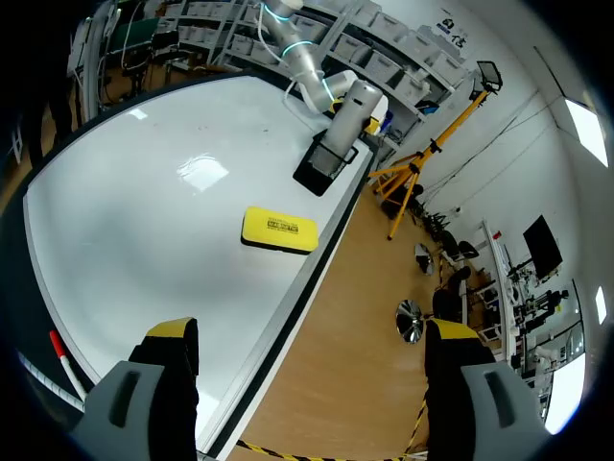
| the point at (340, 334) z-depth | 110.9 cm |
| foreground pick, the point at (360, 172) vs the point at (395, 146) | the point at (360, 172) |
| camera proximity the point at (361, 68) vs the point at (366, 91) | the point at (366, 91) |
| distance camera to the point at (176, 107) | 34.0 cm |
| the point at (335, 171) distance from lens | 36.1 cm |
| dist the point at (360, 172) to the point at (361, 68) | 153.2 cm |
